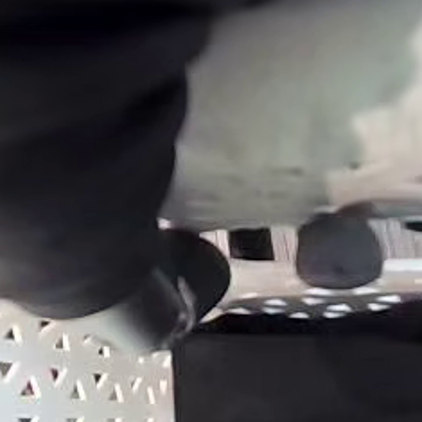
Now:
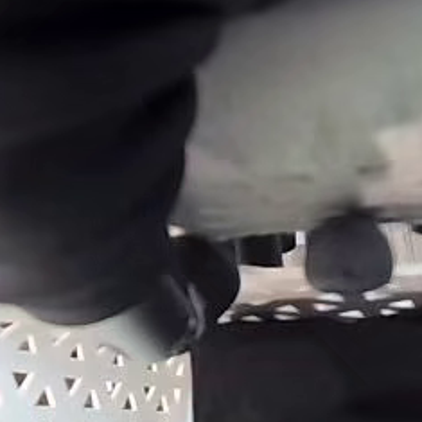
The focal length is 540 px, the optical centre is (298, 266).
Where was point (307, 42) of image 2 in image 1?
moved
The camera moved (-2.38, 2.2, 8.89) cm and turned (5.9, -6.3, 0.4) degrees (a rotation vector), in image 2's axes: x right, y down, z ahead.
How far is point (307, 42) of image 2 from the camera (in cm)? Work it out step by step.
Match in image 1: it moved, so can't triangulate
Depth ≈ 6.7 cm
